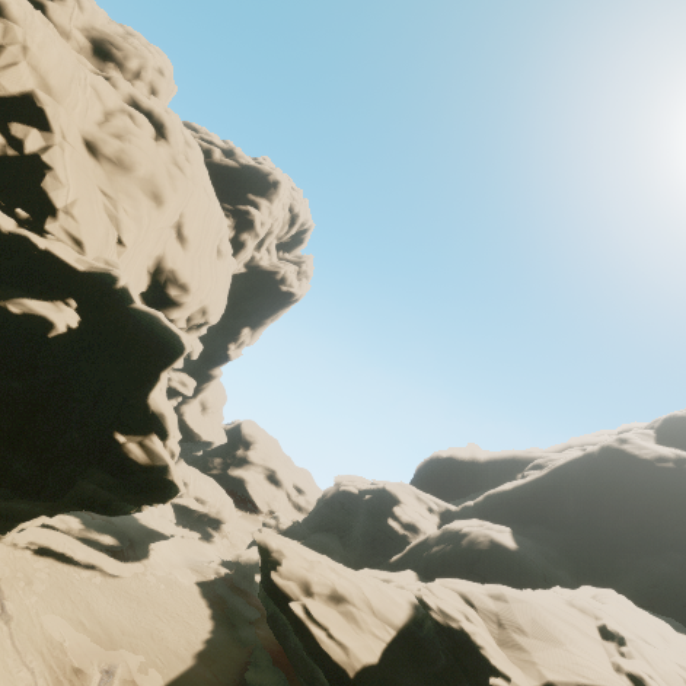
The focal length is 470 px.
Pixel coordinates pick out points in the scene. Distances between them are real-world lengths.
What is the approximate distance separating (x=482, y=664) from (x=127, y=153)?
2711 cm

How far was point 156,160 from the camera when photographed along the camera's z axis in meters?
24.7

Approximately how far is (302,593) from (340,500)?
46613 mm

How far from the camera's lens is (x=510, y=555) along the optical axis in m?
42.6

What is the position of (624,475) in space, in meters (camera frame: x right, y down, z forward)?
(29.48, 14.00, 50.89)

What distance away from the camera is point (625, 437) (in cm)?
5565

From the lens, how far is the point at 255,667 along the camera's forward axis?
38299mm

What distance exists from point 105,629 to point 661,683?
36.5 meters

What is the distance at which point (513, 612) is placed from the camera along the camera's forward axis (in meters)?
20.0

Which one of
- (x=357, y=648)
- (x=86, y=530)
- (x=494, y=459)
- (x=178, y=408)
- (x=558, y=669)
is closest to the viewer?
(x=558, y=669)

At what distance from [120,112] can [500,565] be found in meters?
45.4

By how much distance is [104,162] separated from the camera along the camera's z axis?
2167 cm

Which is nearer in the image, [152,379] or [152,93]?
[152,379]

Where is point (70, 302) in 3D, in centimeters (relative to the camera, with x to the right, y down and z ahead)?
(-878, -131, 1450)

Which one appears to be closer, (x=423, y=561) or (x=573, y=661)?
(x=573, y=661)

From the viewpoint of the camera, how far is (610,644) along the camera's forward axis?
19492 millimetres

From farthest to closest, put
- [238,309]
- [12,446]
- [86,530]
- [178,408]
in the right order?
1. [178,408]
2. [238,309]
3. [86,530]
4. [12,446]

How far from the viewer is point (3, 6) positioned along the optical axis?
20394mm

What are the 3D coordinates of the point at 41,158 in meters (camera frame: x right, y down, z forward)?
(-12.02, -7.35, 17.90)

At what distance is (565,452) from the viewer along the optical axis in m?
65.7

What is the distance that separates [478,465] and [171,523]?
48.2m

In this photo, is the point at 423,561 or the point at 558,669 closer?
the point at 558,669

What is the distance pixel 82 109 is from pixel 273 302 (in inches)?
1567
